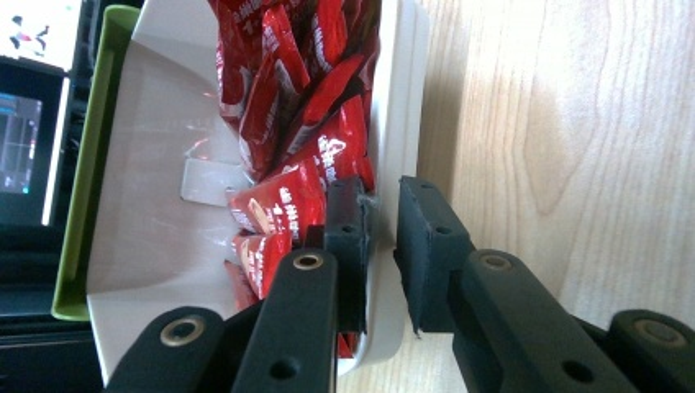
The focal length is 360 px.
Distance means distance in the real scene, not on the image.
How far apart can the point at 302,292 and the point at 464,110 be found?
0.12 metres

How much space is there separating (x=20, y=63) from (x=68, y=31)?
0.663ft

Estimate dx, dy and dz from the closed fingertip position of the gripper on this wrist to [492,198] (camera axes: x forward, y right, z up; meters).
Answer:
(0.023, 0.046, 0.007)

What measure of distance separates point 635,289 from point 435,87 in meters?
0.11

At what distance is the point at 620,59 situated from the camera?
108mm

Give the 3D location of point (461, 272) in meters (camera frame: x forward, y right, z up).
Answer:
(0.071, 0.023, -0.015)

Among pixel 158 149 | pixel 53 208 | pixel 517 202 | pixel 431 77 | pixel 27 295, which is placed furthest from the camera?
pixel 53 208

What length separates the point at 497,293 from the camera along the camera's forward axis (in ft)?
0.20

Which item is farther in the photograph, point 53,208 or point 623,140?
point 53,208

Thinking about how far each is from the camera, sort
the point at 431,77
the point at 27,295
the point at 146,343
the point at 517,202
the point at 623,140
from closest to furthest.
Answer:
1. the point at 146,343
2. the point at 623,140
3. the point at 517,202
4. the point at 431,77
5. the point at 27,295

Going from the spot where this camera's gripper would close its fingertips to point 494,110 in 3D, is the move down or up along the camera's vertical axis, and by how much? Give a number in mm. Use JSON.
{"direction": "up", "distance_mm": 42}

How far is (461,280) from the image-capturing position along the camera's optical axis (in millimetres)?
70

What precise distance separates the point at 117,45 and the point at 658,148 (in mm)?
224

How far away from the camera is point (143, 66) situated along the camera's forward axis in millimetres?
187

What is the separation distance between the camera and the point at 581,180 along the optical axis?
112mm

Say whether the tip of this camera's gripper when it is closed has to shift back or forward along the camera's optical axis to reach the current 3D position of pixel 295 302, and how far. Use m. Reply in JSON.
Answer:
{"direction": "back", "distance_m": 0.053}

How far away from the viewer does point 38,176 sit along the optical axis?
1.48 m

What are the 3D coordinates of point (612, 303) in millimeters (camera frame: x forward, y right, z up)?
(102, 76, -31)

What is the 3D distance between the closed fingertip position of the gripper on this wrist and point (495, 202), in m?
0.05

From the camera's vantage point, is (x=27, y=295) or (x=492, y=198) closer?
(x=492, y=198)

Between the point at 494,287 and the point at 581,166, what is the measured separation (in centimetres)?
7.4

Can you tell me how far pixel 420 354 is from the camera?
156 millimetres

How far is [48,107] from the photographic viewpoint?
1.38m

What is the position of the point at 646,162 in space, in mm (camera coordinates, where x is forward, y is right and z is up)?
(100, 84, 10)

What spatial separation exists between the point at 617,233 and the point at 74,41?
1.74 m

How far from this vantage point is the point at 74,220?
16.6 centimetres

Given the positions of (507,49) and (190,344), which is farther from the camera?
(507,49)
